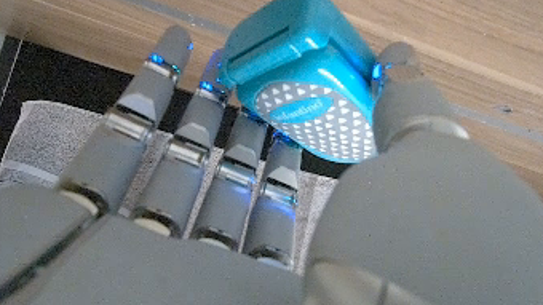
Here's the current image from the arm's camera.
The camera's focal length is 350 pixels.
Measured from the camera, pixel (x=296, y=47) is 11 centimetres away.
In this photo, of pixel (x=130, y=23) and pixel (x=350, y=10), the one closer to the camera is pixel (x=350, y=10).
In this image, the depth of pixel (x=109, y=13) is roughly 37 centimetres.
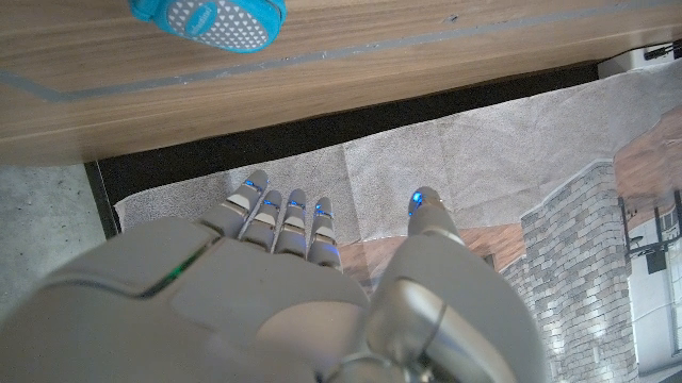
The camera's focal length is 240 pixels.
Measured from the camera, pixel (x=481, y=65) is 44 centimetres away.
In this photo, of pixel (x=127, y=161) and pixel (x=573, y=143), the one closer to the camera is pixel (x=127, y=161).
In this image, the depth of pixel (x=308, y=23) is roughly 21 centimetres.
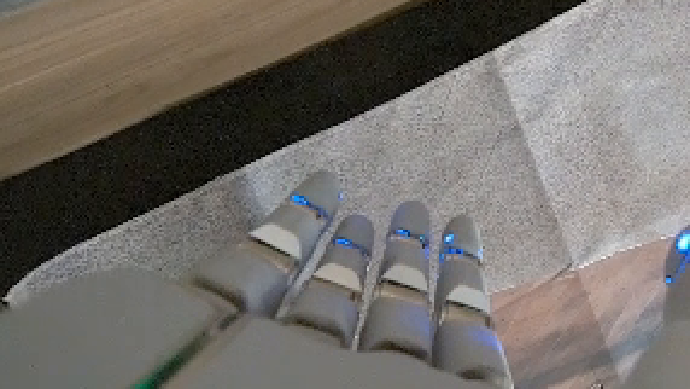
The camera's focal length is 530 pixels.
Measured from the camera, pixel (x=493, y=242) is 46 centimetres away.
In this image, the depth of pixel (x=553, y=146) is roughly 45 centimetres.
